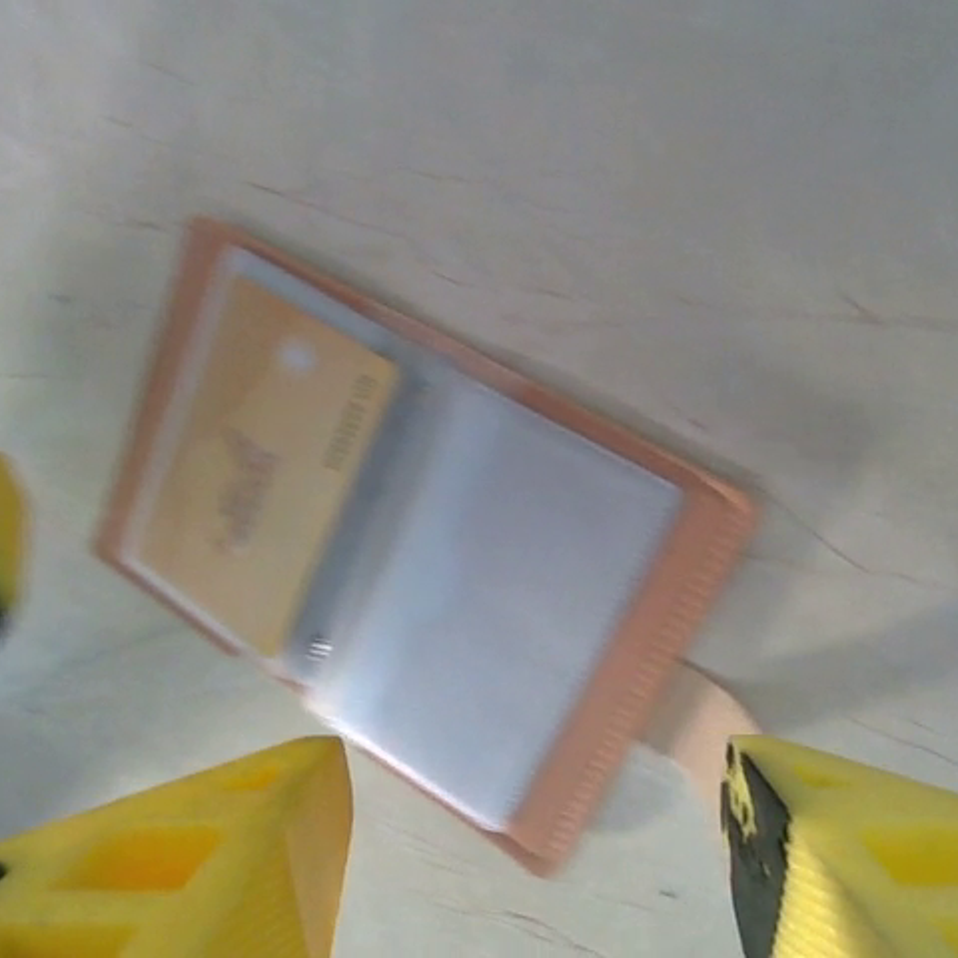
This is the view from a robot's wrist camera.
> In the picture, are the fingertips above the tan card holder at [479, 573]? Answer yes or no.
No.
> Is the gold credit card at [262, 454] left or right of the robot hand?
For alignment with the gold credit card at [262, 454], the direction of travel is left.
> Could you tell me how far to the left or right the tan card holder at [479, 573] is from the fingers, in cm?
The arm's lateral step to align the jaws with the tan card holder at [479, 573] is 1.2 cm left.
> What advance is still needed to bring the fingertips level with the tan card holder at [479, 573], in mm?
The gripper's remaining advance to be level with the tan card holder at [479, 573] is 92 mm.
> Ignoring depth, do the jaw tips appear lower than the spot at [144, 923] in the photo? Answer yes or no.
No.
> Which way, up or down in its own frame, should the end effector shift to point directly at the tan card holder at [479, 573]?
To aim directly at the tan card holder at [479, 573], the end effector must shift, in its own frame, down.
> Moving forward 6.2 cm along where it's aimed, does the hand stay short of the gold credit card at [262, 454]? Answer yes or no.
Yes
